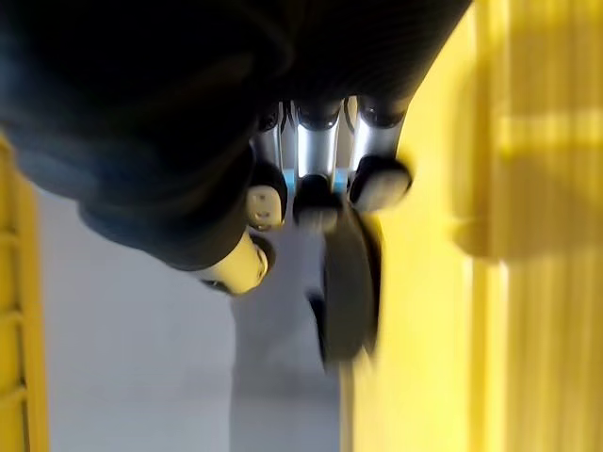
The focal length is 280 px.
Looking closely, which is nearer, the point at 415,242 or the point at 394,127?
the point at 394,127

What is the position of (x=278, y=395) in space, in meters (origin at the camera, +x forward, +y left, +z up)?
(0.730, 0.033, -0.410)

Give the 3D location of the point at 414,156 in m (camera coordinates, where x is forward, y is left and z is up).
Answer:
(0.204, -0.088, 0.057)

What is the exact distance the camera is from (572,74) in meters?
0.12

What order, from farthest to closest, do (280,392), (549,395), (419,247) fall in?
(280,392) → (419,247) → (549,395)

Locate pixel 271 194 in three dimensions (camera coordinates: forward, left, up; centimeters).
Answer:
(12.5, 0.9, 1.9)

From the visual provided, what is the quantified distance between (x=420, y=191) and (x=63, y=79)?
8.00 inches

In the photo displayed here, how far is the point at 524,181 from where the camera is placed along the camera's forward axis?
0.467ft

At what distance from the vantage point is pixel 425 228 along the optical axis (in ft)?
0.65

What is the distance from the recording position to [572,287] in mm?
125

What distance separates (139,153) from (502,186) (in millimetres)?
169

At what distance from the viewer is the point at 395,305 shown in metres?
0.25

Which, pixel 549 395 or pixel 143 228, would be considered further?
pixel 549 395

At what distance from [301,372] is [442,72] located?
28.50 inches

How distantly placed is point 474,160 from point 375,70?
0.13m

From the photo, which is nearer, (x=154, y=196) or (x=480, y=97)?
(x=154, y=196)

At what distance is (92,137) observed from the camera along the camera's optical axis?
2.07 inches

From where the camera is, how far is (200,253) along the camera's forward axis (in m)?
0.10

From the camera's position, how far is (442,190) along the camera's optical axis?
0.596 ft

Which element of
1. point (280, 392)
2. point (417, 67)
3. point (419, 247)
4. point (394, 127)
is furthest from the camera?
point (280, 392)

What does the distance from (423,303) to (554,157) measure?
118 mm

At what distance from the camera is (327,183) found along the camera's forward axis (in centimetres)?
11.6

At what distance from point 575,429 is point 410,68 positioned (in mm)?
168
